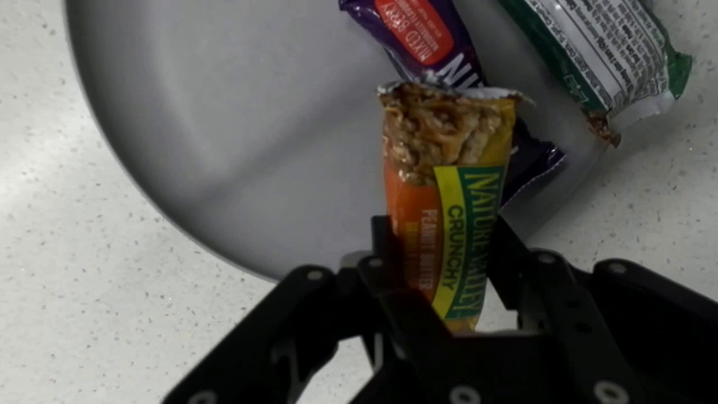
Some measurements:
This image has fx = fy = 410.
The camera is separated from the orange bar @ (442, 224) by 14.2 centimeters.
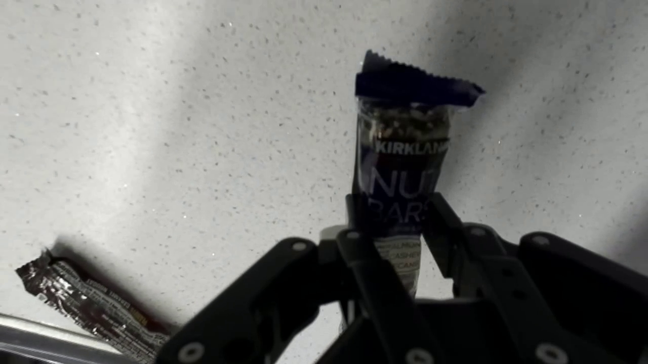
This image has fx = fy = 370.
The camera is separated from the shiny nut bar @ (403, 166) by 13.7 centimeters.
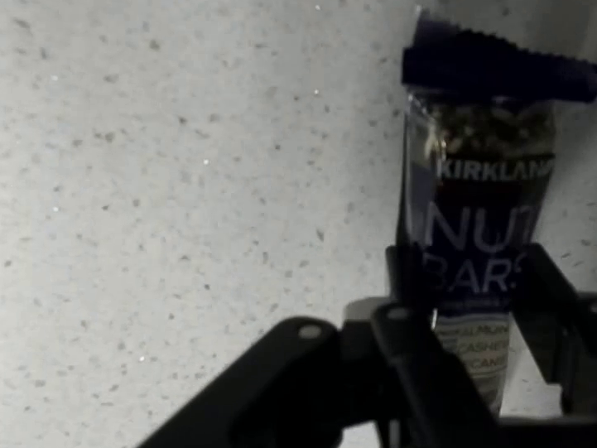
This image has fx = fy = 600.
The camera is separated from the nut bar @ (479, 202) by 13.2 centimeters.
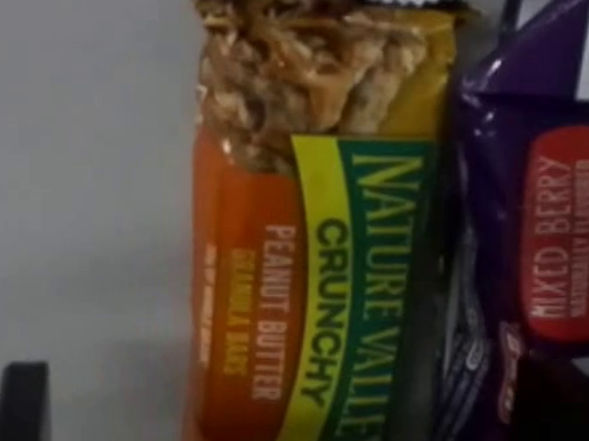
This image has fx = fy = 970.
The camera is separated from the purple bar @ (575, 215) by 17.5 centimeters.
